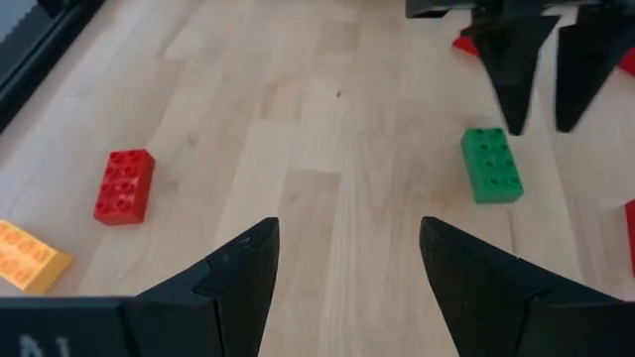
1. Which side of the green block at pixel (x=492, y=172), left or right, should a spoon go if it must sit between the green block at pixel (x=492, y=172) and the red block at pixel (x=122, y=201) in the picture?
Left.
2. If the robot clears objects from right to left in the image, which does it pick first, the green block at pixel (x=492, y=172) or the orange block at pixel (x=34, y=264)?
The green block.
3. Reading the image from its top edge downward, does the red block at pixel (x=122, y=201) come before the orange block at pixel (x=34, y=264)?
Yes.
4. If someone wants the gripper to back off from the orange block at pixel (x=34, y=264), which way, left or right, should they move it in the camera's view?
Right.
